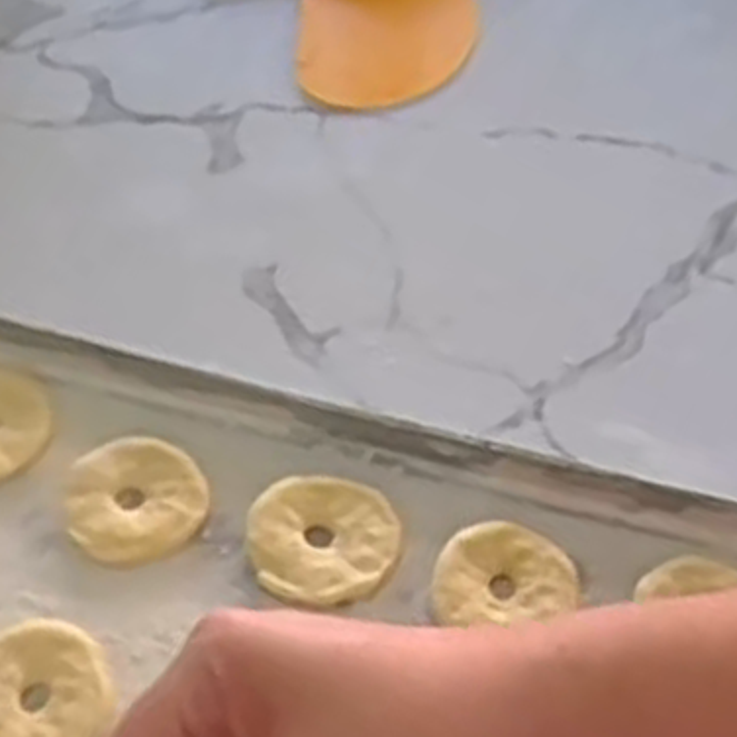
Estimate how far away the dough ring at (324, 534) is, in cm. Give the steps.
Edges: (245, 542), (402, 542)
Real size ~ 6.5 cm
Size in pixels = 402 - 245 = 157 px
Focal length ~ 1390 px
Depth = focal length * real size / size in pixels = 1390 * 6.5 / 157 = 57.5 cm
